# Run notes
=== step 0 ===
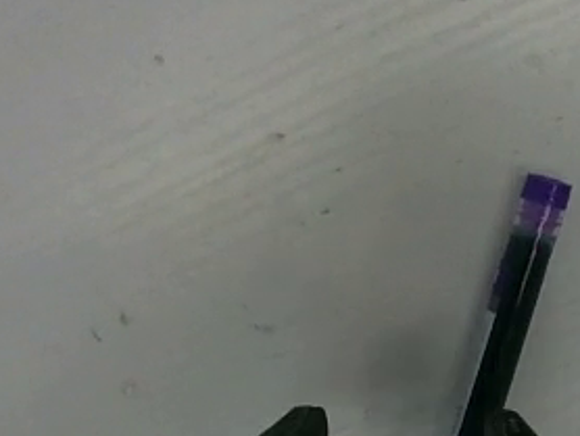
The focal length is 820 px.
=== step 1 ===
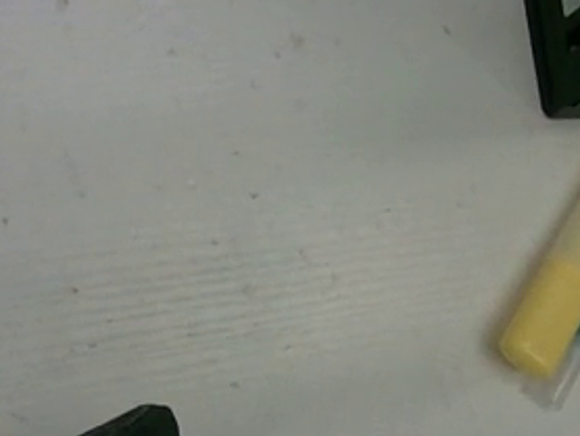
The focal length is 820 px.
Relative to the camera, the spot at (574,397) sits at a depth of 29.4 centimetres.
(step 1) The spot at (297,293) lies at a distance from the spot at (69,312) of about 7.1 centimetres.
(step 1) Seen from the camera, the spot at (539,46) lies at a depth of 31.6 centimetres.
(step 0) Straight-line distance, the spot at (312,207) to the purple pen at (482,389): 5.2 centimetres.
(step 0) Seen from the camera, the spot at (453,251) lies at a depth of 16.6 centimetres.
